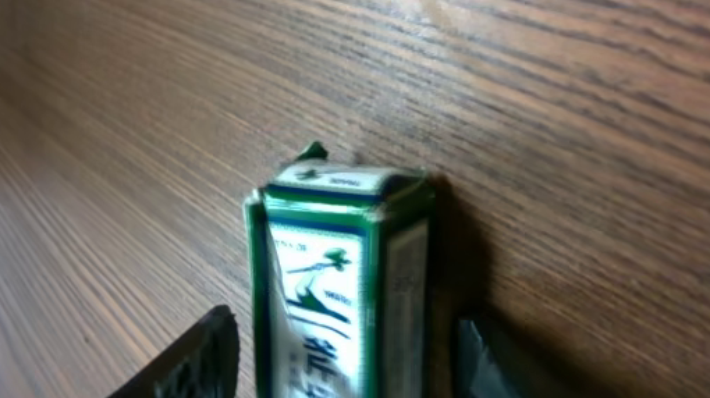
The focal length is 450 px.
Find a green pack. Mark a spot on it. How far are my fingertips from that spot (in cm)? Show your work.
Where the fingertips would meet: pixel (342, 330), depth ≈ 9.5 cm
Green pack: pixel (338, 216), depth ≈ 8.0 cm
Forward = object depth - fingertip depth = 8.0 - 9.5 = -1.5 cm
Right of the fingertips ≈ -0.1 cm
Down from the fingertips ≈ -2.6 cm
Straight-line distance = sqrt(forward^2 + right^2 + down^2) = sqrt((-1.5)^2 + (-0.1)^2 + (-2.6)^2) = 3.0 cm
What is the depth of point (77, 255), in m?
0.197
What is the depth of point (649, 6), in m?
0.073
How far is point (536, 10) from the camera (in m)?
0.083
